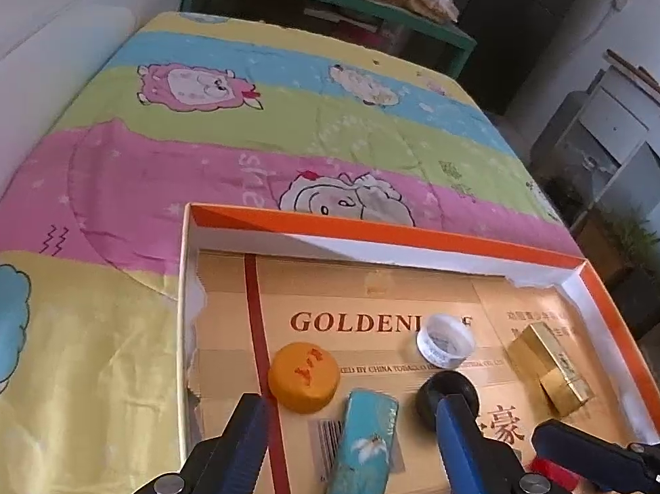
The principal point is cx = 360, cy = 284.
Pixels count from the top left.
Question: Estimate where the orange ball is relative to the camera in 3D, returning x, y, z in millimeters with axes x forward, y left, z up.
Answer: 168, 21, -32

